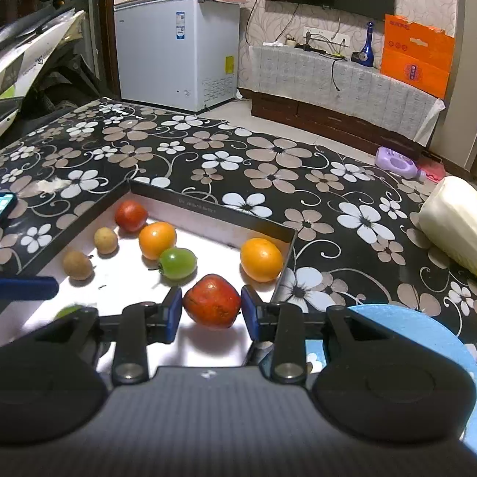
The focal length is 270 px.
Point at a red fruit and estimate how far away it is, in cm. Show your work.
Pixel: (212, 302)
Opposite edges: (194, 321), (233, 286)
Apparent span = √((233 - 194)² + (321 - 286)²) = 52 px
Physical span ≈ 2.7 cm
Depth = focal length × physical span / apparent span = 270 × 2.7 / 52 = 14.0 cm
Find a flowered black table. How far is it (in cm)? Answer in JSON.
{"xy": [279, 154], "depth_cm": 40.1}
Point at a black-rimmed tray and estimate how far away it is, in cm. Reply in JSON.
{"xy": [217, 213], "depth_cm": 24.0}
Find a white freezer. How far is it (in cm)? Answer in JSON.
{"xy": [176, 51], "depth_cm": 153.6}
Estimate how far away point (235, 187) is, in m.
0.333
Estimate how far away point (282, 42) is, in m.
1.673
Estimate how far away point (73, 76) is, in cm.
108.6
